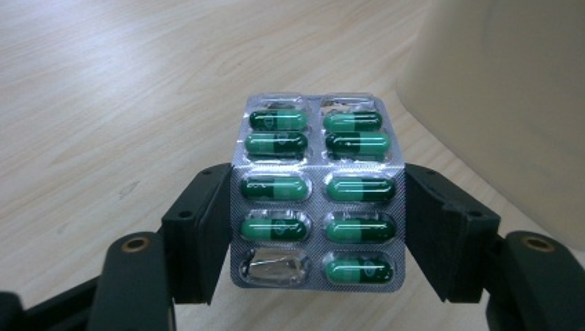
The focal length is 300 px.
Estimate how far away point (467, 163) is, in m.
0.16
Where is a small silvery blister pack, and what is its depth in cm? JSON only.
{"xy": [319, 196], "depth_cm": 9.3}
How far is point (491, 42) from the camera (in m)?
0.12
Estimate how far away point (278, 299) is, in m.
0.13
